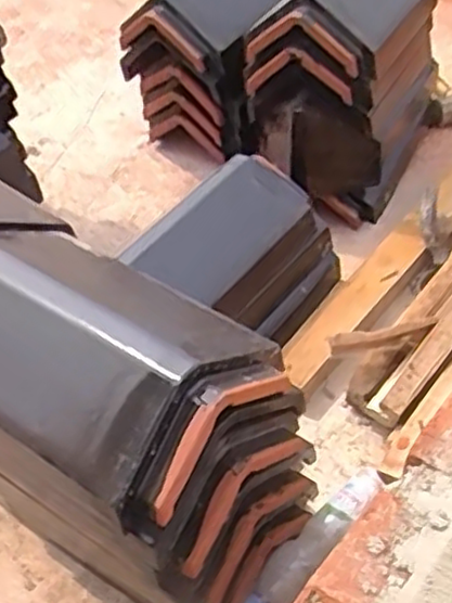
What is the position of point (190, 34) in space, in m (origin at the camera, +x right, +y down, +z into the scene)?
(-0.051, -0.420, 1.301)

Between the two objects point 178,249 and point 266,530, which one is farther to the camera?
point 178,249

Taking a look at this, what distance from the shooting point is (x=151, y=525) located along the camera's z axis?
2.068ft

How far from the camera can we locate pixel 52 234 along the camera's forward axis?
0.85 metres

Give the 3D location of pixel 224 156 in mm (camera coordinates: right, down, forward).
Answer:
(2, -256, 1424)

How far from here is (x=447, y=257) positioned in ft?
3.92

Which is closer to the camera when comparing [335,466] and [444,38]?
[335,466]

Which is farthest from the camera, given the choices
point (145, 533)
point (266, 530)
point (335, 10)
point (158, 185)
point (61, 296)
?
point (158, 185)

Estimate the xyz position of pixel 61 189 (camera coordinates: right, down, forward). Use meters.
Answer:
(-0.301, -0.201, 1.495)

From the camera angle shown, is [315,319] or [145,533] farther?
[315,319]

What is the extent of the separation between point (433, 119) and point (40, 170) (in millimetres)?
748

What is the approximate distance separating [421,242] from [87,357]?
27.68 inches

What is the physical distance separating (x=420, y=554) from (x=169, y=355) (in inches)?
10.33

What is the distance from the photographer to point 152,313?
71.1cm

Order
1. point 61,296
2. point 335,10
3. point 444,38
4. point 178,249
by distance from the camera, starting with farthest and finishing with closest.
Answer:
point 444,38, point 335,10, point 178,249, point 61,296

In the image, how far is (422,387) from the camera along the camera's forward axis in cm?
93.3

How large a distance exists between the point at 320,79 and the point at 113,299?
2.019 ft

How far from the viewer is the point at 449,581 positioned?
0.51m

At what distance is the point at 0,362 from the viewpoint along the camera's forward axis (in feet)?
2.33

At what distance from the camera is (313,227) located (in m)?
1.18

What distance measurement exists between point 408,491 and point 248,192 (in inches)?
25.24

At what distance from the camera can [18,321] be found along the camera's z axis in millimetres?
718

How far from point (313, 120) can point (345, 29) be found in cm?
14.2
